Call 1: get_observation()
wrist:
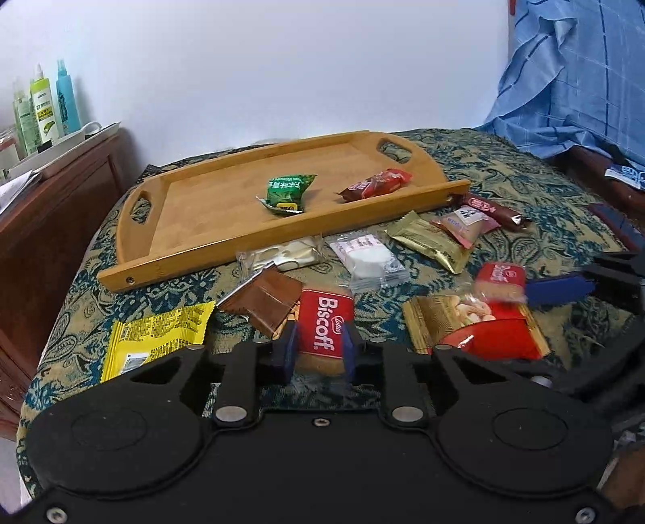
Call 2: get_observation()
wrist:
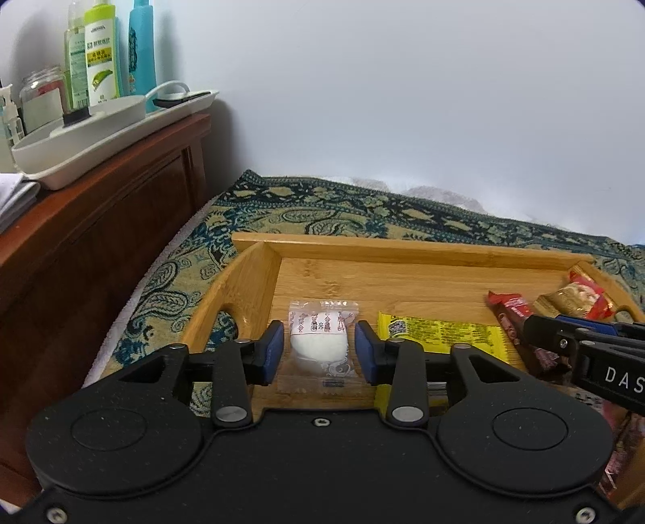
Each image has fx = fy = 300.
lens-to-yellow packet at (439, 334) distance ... 16.8 centimetres
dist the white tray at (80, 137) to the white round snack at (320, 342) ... 24.5 centimetres
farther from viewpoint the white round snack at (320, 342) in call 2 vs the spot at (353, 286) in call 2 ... the spot at (353, 286) in call 2
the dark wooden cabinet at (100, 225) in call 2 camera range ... 20.2 centimetres
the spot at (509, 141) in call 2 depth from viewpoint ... 35.7 centimetres
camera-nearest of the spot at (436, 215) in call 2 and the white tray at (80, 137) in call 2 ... the white tray at (80, 137) in call 2
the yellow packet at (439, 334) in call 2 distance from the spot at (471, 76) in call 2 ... 35.0 centimetres
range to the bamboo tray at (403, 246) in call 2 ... 23.8 centimetres
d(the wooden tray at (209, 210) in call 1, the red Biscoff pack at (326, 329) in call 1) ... 23.2 centimetres
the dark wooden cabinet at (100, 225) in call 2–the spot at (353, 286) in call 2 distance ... 21.4 centimetres
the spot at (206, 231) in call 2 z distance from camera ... 30.5 centimetres
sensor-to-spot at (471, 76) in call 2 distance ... 31.7 centimetres
